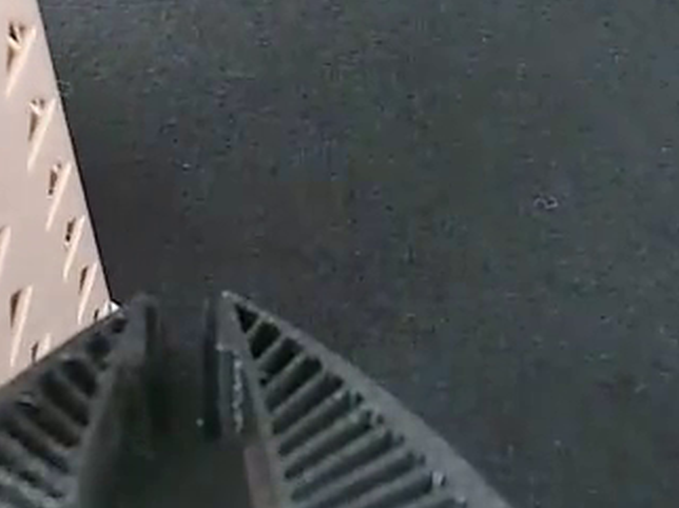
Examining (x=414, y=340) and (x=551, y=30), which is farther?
(x=551, y=30)

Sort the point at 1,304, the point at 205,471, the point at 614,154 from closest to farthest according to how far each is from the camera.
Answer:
the point at 1,304, the point at 205,471, the point at 614,154

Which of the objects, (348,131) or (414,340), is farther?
(348,131)

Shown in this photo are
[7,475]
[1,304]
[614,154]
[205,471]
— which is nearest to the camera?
[7,475]

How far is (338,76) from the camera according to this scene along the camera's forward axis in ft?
0.96

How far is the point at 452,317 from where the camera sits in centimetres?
24.6

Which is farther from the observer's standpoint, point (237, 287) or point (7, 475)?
point (237, 287)

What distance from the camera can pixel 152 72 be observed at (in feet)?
0.96

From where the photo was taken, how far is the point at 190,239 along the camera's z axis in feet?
0.84

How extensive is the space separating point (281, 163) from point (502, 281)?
0.07 m

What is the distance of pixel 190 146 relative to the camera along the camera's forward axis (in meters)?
0.28

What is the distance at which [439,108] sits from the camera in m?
0.29

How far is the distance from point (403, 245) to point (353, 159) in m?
0.03

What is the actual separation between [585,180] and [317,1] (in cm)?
10.5

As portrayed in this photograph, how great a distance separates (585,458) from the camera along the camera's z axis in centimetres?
22.5

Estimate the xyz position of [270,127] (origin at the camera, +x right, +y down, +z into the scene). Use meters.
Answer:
(-0.020, -0.037, 0.281)

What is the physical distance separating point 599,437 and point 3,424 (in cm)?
15.8

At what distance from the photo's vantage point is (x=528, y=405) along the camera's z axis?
232mm

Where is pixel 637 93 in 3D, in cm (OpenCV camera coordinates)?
(8.7, -4.7, 29.0)

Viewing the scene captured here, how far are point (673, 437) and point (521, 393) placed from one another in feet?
0.11

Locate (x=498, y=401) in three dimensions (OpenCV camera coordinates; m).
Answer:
(0.037, 0.034, 0.232)

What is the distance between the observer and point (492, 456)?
0.735 feet

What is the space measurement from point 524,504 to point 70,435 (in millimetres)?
137
